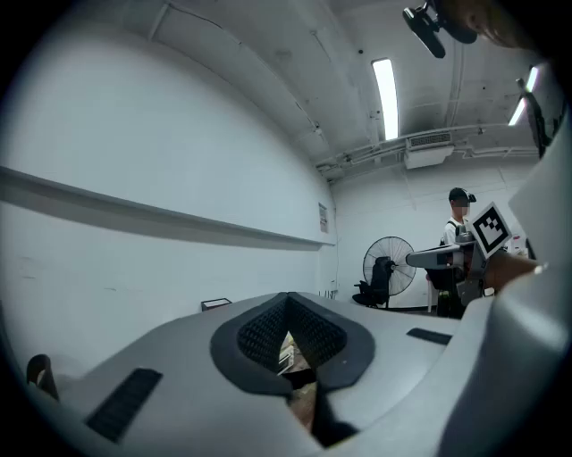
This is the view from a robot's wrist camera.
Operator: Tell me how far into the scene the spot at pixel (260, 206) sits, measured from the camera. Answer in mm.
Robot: 1241 millimetres
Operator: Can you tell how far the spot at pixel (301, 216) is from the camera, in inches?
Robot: 71.4 inches
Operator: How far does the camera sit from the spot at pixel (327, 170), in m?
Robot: 2.618 metres
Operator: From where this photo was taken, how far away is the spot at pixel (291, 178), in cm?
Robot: 175.1 centimetres
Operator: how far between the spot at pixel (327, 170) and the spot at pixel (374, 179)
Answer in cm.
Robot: 102.4 centimetres
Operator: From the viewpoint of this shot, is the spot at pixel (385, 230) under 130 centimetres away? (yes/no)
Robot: no
